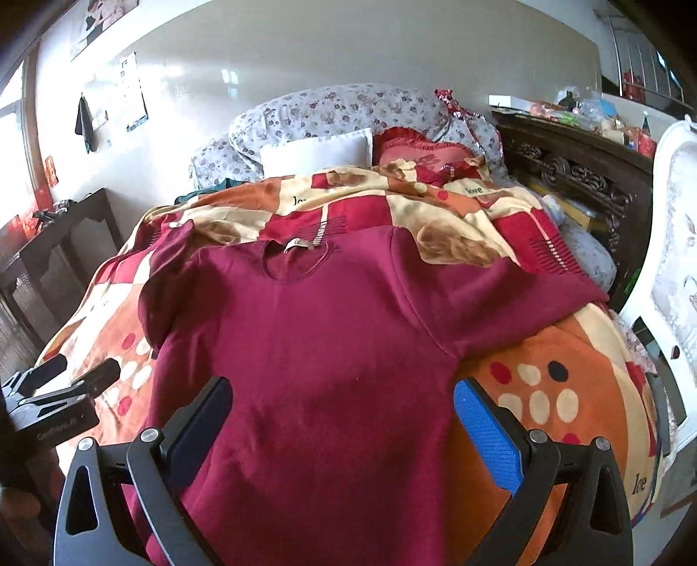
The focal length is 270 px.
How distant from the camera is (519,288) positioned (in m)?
0.32

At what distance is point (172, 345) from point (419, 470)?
29.9cm

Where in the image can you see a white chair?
(675, 270)

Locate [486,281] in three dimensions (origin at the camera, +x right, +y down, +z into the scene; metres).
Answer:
(0.179, -0.023, 0.301)

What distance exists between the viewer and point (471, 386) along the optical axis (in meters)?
0.10

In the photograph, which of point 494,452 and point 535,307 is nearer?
point 494,452

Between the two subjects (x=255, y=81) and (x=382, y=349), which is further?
(x=255, y=81)

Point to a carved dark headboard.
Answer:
(580, 179)

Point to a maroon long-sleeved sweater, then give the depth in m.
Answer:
(331, 348), 0.261 m

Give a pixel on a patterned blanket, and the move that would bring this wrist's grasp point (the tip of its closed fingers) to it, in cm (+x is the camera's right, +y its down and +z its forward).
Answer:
[536, 383], offset (20.9, 5.4, 9.6)

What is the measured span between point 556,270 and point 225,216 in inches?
27.60

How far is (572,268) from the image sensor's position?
393 mm

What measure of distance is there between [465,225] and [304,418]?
1.474 ft

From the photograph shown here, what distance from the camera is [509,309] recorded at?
0.29 metres

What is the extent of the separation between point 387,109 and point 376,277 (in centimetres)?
85.6

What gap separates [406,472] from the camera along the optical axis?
17.9 centimetres

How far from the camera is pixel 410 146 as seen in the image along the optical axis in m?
0.82

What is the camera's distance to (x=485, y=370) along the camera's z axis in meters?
0.25

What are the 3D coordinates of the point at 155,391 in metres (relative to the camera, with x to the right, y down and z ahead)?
(-0.203, 0.098, 0.224)

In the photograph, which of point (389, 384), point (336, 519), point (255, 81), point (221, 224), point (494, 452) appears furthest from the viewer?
point (255, 81)

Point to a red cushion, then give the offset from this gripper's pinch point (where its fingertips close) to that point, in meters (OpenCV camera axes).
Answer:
(418, 153), offset (0.262, -0.552, 0.679)

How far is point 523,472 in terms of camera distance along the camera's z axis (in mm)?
50
